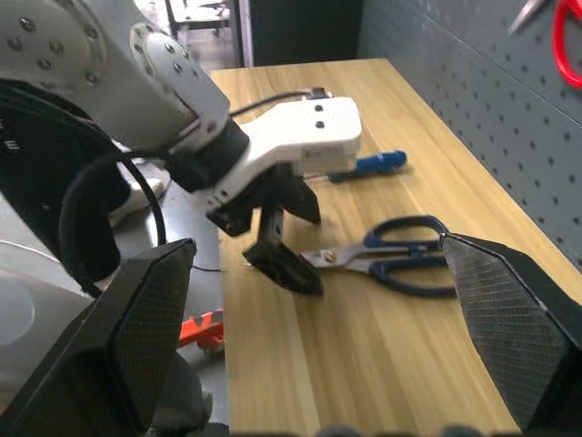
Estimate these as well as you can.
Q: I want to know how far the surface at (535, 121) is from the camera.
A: 11.6 in from the camera.
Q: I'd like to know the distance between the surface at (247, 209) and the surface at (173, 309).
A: About 6.6 in apart.
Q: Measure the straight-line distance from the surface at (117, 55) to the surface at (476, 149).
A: My estimate is 14.0 in.
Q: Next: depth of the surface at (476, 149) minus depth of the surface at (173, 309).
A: About 11.7 in further away.
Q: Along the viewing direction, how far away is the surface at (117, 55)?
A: I'd say 6.7 in.
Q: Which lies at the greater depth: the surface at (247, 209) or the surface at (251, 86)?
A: The surface at (251, 86), by depth.
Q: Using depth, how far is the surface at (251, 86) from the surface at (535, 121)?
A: ~15.1 in
